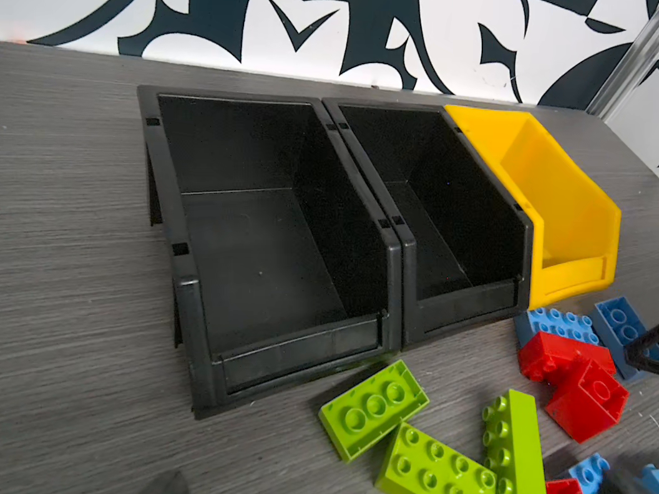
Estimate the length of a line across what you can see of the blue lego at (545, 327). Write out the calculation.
Actual size ≈ 6.5 cm
Opposite edges: (515, 329), (592, 325)
Apparent size = √((592 - 515)² + (329 - 325)²) = 77 px
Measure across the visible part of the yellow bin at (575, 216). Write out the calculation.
Actual size ≈ 19.2 cm
Opposite edges: (513, 111), (588, 291)
Apparent size = √((588 - 513)² + (291 - 111)²) = 195 px
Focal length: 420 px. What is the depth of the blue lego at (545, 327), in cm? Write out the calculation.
Depth = focal length × actual size / apparent size = 420 × 6.5 / 77 = 35.5 cm
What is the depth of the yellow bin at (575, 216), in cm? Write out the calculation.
Depth = focal length × actual size / apparent size = 420 × 19.2 / 195 = 41.4 cm
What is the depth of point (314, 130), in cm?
31.0
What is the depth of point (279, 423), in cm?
24.2
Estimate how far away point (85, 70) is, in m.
0.372
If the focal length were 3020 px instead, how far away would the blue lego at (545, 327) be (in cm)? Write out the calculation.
Depth = focal length × actual size / apparent size = 3020 × 6.5 / 77 = 254.9 cm
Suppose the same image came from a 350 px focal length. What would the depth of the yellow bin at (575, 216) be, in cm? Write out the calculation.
Depth = focal length × actual size / apparent size = 350 × 19.2 / 195 = 34.5 cm
